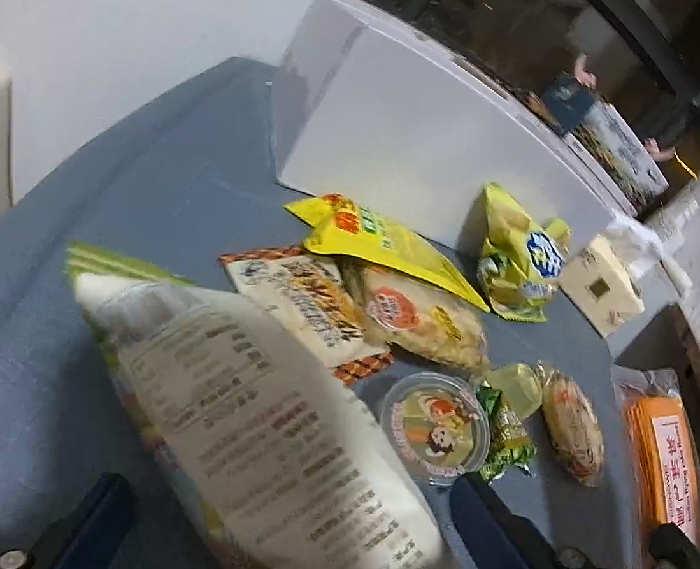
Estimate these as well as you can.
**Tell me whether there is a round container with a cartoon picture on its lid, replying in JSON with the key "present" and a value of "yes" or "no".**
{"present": "yes"}

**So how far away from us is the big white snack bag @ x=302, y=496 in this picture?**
8.5 cm

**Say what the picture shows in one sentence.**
The picture shows various packaged snacks on a blue-grey table in front of a large white box, seen from a tilted camera above a gripper.

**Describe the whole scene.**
An assortment of packaged snacks is spread over a blue-grey tabletop, with a large white bag covered in printed text in the foreground. Behind the snacks is a large white box, and a pack of tissues sits off to the right. Dark gripper tips show at the bottom edge of the view.

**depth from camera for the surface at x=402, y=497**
9.3 cm

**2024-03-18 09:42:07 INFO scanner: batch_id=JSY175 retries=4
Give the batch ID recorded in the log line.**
JSY175

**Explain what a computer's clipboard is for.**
It temporarily holds copied or cut data so that it can be pasted somewhere else.

